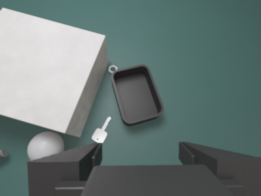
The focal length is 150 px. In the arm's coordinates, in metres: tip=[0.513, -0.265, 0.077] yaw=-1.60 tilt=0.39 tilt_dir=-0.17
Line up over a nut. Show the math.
Nut: at (112, 68)
Going straight down, the gripper lands at: (129, 149)
Error right in the picture ≈ -0.041 m
Error up in the picture ≈ 0.183 m
Picture right, in the arm's axes = (cos(yaw), sin(yaw)) = (cos(-1.60), sin(-1.60)) = (-0.029, -1.000)
Picture up, in the arm's axes = (-sin(yaw), cos(yaw)) = (1.000, -0.029)
Move = error right × picture right + error up × picture up = -0.041 × (-0.029, -1.000) + 0.183 × (1.000, -0.029) = (0.184, 0.036) m
New position = tip + move = (0.513, -0.265) + (0.184, 0.036) = (0.697, -0.229) m
Length of the move = √(0.184² + 0.036²) = 0.187 m
Lined up to begin with (within 0.02 m)? 0.187 ≥ 0.02, so no
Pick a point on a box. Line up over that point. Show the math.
Box: at (49, 71)
Going straight down, the gripper lands at: (129, 149)
Error right in the picture ≈ -0.140 m
Error up in the picture ≈ 0.124 m
Picture right, in the arm's axes = (cos(yaw), sin(yaw)) = (cos(-1.60), sin(-1.60)) = (-0.029, -1.000)
Picture up, in the arm's axes = (-sin(yaw), cos(yaw)) = (1.000, -0.029)
Move = error right × picture right + error up × picture up = -0.140 × (-0.029, -1.000) + 0.124 × (1.000, -0.029) = (0.128, 0.136) m
New position = tip + move = (0.513, -0.265) + (0.128, 0.136) = (0.641, -0.129) m
Length of the move = √(0.128² + 0.136²) = 0.187 m
Lined up to begin with (within 0.02 m)? 0.187 ≥ 0.02, so no
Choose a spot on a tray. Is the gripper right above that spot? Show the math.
Tray: at (136, 95)
Going straight down, the gripper lands at: (129, 149)
Error right in the picture ≈ 0.017 m
Error up in the picture ≈ 0.117 m
Picture right, in the arm's axes = (cos(yaw), sin(yaw)) = (cos(-1.60), sin(-1.60)) = (-0.029, -1.000)
Picture up, in the arm's axes = (-sin(yaw), cos(yaw)) = (1.000, -0.029)
Move = error right × picture right + error up × picture up = 0.017 × (-0.029, -1.000) + 0.117 × (1.000, -0.029) = (0.117, -0.020) m
New position = tip + move = (0.513, -0.265) + (0.117, -0.020) = (0.630, -0.285) m
Length of the move = √(0.117² + (-0.020)²) = 0.119 m
Lined up (within 0.02 m)? 0.119 ≥ 0.02, so no
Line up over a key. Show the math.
Key: at (101, 132)
Going straight down, the gripper lands at: (129, 149)
Error right in the picture ≈ -0.058 m
Error up in the picture ≈ 0.032 m
Picture right, in the arm's axes = (cos(yaw), sin(yaw)) = (cos(-1.60), sin(-1.60)) = (-0.029, -1.000)
Picture up, in the arm's axes = (-sin(yaw), cos(yaw)) = (1.000, -0.029)
Move = error right × picture right + error up × picture up = -0.058 × (-0.029, -1.000) + 0.032 × (1.000, -0.029) = (0.034, 0.057) m
New position = tip + move = (0.513, -0.265) + (0.034, 0.057) = (0.547, -0.208) m
Length of the move = √(0.034² + 0.057²) = 0.066 m
Lined up to begin with (within 0.02 m)? 0.066 ≥ 0.02, so no
